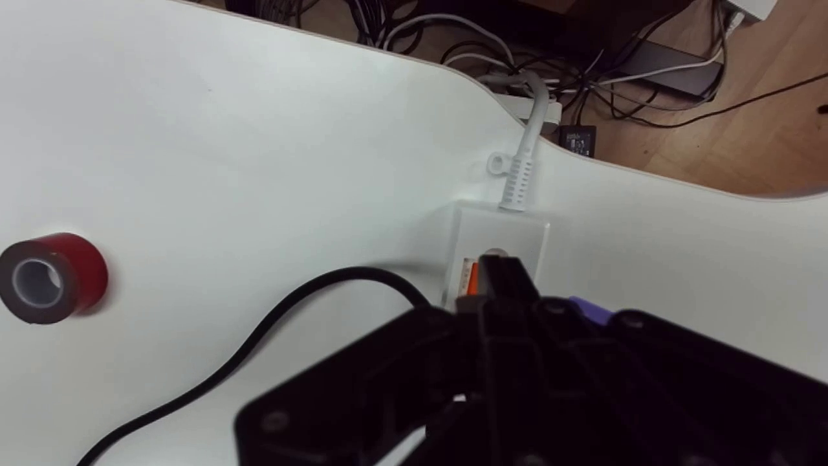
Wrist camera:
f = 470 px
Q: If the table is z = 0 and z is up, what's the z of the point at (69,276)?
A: 0.7in
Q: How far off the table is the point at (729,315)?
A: 0.0in
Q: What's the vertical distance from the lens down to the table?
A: 10.6in
